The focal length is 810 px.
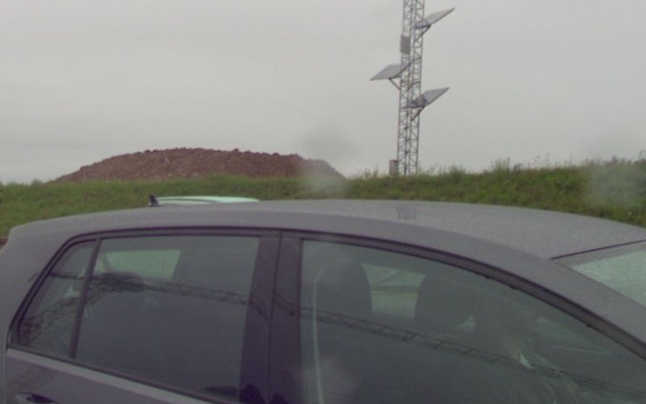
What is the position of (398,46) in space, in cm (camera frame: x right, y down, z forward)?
(310, -643, 3538)

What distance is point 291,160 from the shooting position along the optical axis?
147 ft

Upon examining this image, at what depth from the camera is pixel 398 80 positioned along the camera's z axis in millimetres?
35220

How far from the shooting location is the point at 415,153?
3492cm

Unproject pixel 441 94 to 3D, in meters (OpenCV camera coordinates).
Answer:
(4.69, -4.31, 34.49)

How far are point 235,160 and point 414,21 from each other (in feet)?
40.5

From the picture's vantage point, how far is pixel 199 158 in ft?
139

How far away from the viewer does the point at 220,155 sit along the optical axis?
42.9m

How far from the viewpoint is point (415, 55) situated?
116ft

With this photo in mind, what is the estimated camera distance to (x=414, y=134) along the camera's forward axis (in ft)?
115

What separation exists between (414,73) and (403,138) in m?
2.59

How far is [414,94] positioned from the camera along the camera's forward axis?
115 feet

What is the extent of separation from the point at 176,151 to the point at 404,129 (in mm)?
14604

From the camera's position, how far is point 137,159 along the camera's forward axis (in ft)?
149

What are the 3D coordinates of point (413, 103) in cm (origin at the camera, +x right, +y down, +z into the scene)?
(361, -399, 3463)

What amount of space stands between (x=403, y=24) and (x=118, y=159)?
2009cm
